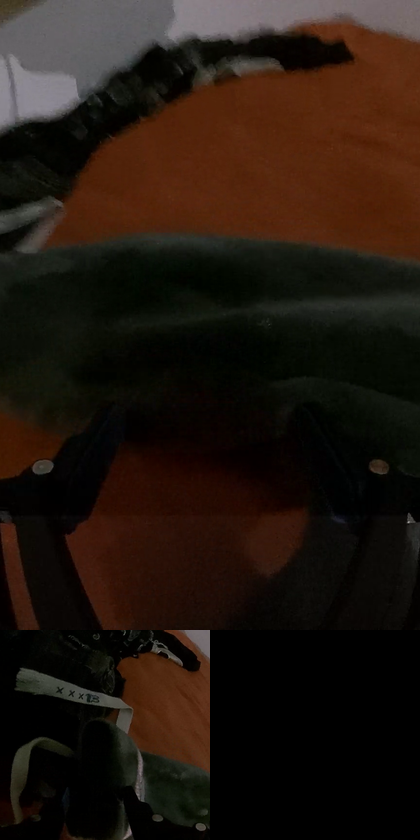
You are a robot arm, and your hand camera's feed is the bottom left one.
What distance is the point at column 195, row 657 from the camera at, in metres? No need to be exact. 0.49 m
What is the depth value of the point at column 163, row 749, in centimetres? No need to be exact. 28 cm
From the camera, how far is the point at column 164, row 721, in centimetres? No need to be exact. 31 cm
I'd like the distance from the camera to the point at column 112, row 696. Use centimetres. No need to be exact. 28 cm
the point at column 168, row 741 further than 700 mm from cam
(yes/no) No
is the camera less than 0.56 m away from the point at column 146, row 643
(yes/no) Yes
